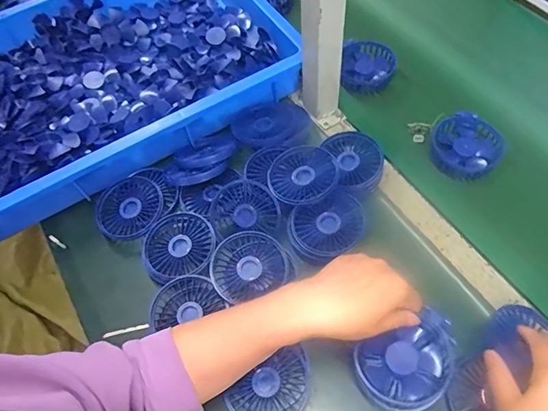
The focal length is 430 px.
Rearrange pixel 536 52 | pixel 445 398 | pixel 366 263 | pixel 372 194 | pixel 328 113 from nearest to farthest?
pixel 366 263, pixel 445 398, pixel 372 194, pixel 328 113, pixel 536 52

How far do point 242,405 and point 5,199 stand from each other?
0.36 m

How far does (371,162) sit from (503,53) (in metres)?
0.46

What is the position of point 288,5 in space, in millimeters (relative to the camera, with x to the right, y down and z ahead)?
(25, -344, 747)

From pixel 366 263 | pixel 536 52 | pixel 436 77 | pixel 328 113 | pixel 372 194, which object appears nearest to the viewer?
pixel 366 263

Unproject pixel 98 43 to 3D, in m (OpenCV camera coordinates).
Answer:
(-0.276, -0.256, 0.684)

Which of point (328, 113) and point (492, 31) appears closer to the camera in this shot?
point (328, 113)

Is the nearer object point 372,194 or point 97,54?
point 372,194

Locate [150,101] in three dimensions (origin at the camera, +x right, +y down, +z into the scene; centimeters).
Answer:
(-17.4, -14.7, 61.1)

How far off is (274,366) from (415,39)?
69.3 cm

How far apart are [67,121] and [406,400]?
545 millimetres

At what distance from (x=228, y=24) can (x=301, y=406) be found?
0.54m

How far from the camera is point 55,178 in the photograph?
1.701ft

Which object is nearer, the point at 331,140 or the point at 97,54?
the point at 331,140

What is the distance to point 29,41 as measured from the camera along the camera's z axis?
26.65 inches

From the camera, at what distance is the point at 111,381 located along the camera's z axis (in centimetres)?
36.6

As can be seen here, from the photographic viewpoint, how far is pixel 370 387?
16.63 inches

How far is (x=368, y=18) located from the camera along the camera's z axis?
84.7cm

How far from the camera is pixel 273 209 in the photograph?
0.54 metres

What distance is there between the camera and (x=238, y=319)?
396mm

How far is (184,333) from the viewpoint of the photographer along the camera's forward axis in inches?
16.33

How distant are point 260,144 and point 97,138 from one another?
218 millimetres

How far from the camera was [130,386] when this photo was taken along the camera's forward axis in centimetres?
37.3
